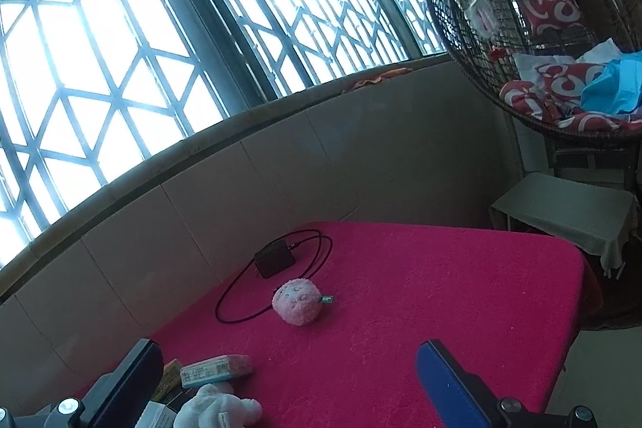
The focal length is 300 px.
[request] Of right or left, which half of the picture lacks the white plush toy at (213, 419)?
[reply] right
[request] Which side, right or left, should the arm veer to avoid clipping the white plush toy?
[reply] right
